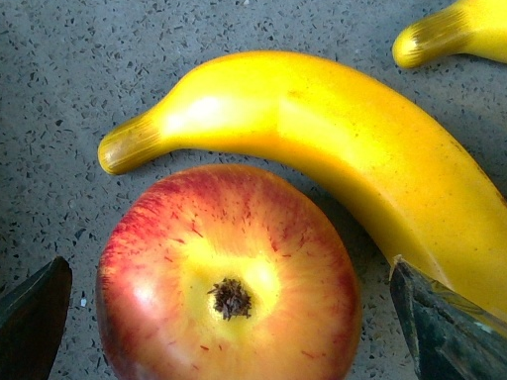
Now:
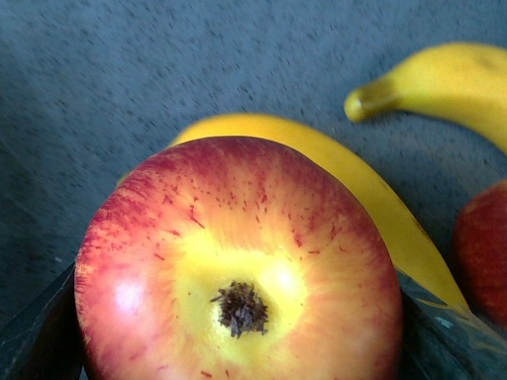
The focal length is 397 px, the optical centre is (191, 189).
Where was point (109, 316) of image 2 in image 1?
moved
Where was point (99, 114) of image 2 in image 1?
[78, 57]
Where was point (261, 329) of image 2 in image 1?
moved
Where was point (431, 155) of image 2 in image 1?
[501, 114]
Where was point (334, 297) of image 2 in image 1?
moved
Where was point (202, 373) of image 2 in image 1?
moved
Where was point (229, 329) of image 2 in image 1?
moved
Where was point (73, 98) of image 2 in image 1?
[46, 37]
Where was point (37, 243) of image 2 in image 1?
out of view
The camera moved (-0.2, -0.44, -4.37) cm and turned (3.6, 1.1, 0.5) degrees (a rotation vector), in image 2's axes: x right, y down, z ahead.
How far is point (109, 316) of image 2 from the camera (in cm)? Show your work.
Same point in image 1: it moved, so can't triangulate
Depth ≈ 6.8 cm
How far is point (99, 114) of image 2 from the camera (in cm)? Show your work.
Same point in image 1: (78, 57)
Lens distortion: small
With the camera's turn undone = (78, 57) rotated by (-3.6, -1.1, -0.5) degrees = (71, 85)
Shift in y = 85 - 114 = -29 px
Pixels from centre = 85 - 189 = -104 px
Depth = (focal length × move down - pixels from centre × move ahead) / shift = (397 × (-0.44) - (-104) × (-4.37)) / (-29) = (-174.68 - 454.48) / (-29) = -629.16 / (-29) = 21.7 cm
